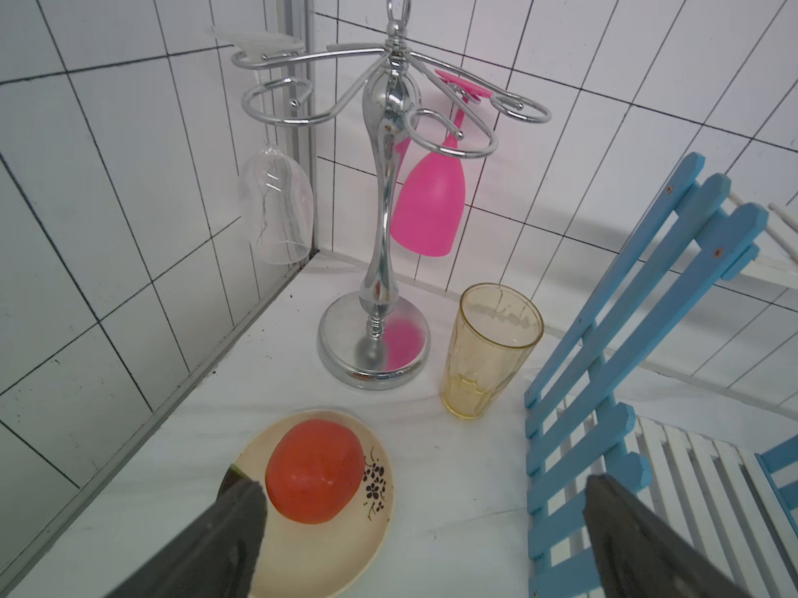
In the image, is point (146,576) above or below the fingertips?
In the image, point (146,576) is below the fingertips.

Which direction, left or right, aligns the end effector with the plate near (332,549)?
Left.

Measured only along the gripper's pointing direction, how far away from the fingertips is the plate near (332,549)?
100 millimeters or so.

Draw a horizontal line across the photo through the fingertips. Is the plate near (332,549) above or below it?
In the photo, the plate near (332,549) is below the fingertips.

